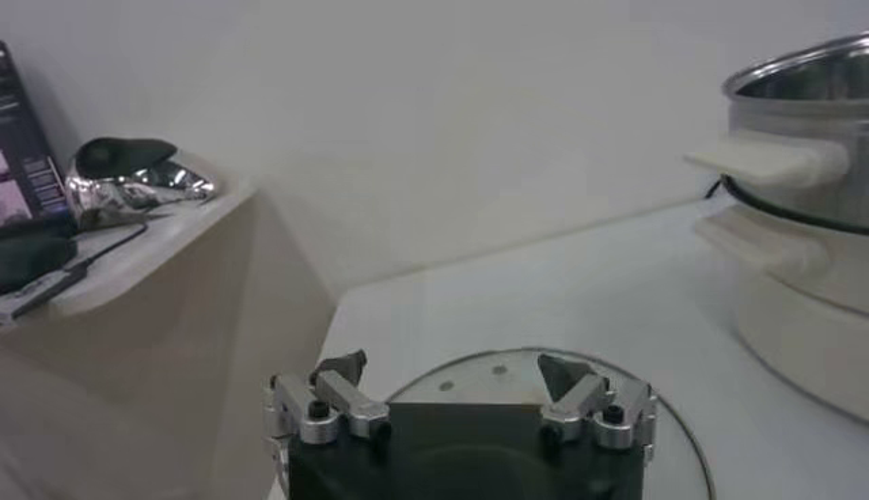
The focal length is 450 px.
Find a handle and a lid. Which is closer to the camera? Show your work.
Handle: pixel (777, 250), depth ≈ 28.2 cm
Lid: pixel (490, 377), depth ≈ 43.0 cm
Depths: 28.2 < 43.0
Answer: handle
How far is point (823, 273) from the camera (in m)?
0.279
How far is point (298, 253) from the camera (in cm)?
70.6
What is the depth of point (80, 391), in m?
0.803
